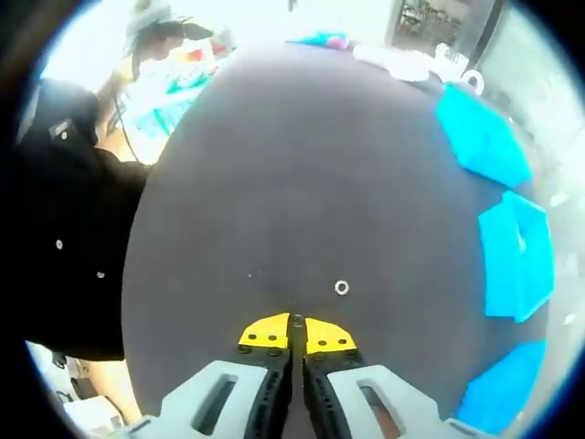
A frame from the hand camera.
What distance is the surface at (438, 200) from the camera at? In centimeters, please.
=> Roughly 15.2 centimeters.
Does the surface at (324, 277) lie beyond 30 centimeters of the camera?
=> No.
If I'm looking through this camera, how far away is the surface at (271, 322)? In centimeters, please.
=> Roughly 9.2 centimeters.
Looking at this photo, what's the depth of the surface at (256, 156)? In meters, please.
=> Roughly 0.161 meters.
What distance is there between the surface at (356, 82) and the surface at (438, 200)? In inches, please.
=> Roughly 7.6 inches.
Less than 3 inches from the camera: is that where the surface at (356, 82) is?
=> No.
